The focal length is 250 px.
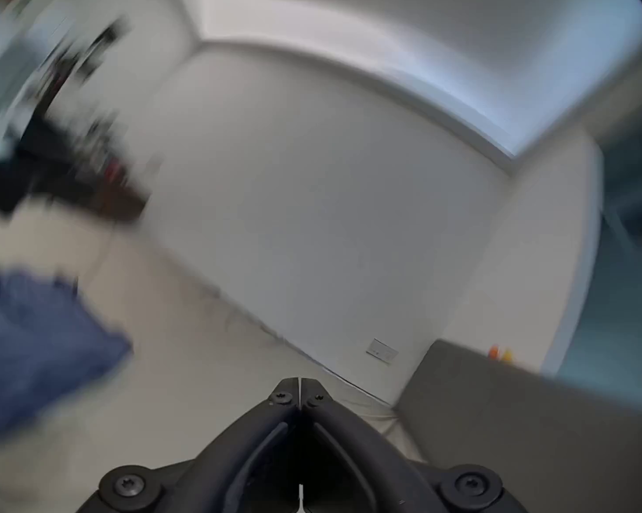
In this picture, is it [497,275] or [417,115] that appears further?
[417,115]

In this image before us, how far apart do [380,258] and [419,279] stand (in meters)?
0.268

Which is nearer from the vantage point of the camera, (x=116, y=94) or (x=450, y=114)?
(x=450, y=114)

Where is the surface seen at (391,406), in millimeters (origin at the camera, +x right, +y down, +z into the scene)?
(451, 899, 1302)

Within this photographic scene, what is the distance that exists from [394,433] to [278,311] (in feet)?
3.252

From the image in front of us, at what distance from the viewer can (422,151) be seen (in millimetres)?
1429

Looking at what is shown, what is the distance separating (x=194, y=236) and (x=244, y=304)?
0.590m

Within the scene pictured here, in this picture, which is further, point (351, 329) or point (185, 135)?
point (185, 135)

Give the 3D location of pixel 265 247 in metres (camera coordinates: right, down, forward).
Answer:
(-0.336, -0.057, 1.502)

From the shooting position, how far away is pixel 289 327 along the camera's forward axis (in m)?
1.422

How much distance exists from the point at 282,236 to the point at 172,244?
2.671 ft

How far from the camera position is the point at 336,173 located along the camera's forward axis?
1.471 meters

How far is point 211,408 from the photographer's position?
0.569m

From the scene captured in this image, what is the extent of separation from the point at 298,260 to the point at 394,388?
97.5cm

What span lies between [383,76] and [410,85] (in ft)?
0.616

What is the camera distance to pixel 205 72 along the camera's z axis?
1596mm

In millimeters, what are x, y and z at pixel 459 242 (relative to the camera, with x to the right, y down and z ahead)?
(842, -96, 1377)

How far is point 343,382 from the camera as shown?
1345 mm

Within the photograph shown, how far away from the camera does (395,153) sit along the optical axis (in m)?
1.440

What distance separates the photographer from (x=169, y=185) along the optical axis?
5.196 feet

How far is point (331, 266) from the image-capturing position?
145.8 cm
